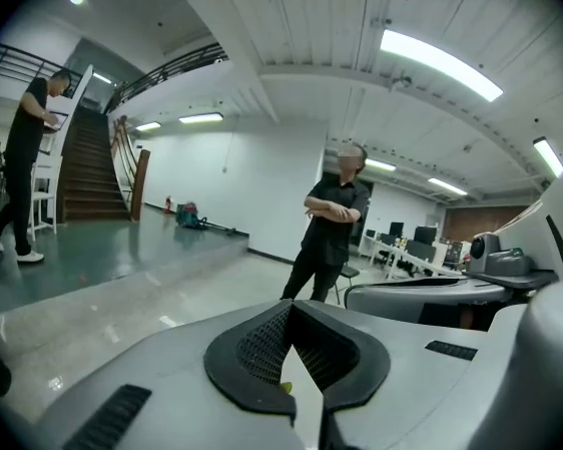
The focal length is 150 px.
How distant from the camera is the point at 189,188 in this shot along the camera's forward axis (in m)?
3.19

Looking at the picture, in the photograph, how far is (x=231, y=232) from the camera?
2854mm

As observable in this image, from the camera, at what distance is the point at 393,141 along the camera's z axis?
2308 millimetres

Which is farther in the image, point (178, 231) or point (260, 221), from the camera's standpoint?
point (260, 221)

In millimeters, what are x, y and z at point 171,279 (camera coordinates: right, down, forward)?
(-1080, 525, 1262)

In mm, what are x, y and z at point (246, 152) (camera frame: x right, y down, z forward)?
(-695, -1442, 2835)

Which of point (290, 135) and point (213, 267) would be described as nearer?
point (213, 267)

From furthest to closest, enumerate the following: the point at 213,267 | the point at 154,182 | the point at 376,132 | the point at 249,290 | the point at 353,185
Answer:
the point at 154,182 > the point at 376,132 > the point at 213,267 > the point at 249,290 > the point at 353,185

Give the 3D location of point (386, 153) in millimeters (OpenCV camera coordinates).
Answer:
(2316, -1606, 2779)

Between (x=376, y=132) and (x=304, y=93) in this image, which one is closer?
(x=304, y=93)

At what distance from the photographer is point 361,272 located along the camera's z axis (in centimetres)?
300.4

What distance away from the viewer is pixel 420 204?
155.83 inches

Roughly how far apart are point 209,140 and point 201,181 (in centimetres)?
96.3

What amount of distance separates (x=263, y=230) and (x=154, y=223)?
1967 millimetres

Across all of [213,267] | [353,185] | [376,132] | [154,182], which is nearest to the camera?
[353,185]

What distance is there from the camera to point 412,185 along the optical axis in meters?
3.65

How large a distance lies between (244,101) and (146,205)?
12.066ft

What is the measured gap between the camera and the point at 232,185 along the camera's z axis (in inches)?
115.49

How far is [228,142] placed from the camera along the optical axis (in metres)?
2.92

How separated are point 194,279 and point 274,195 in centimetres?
188.6

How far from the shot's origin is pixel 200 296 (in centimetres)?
130.1

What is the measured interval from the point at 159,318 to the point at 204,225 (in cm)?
233.9

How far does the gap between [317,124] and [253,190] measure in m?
1.75
